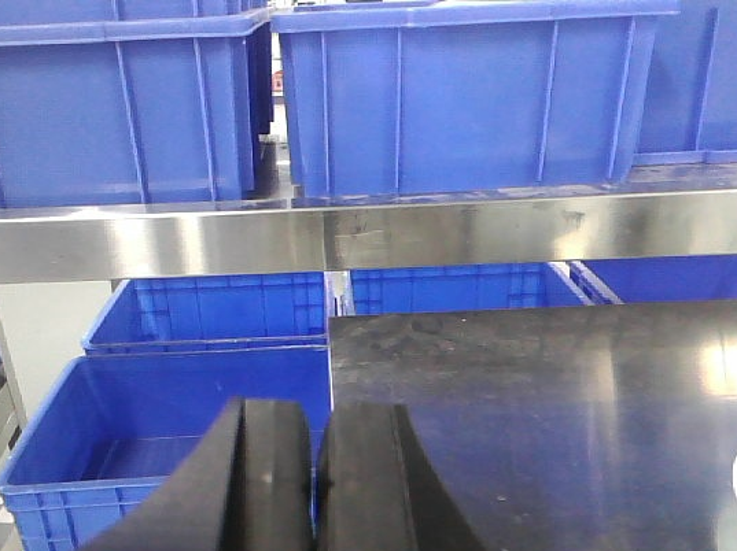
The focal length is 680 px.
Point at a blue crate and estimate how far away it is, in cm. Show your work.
Location: (415, 96)
Opposite edges: (286, 102), (644, 89)
Apparent size = √((644 − 286)² + (102 − 89)²) = 358 px
True size ≈ 32.7 cm
Depth = focal length × true size ÷ apparent size = 680 × 32.7 ÷ 358 = 62.1 cm
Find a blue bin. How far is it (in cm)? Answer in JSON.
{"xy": [699, 99], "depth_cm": 71.6}
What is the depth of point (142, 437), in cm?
111.6
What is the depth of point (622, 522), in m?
0.37
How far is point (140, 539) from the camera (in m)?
0.07
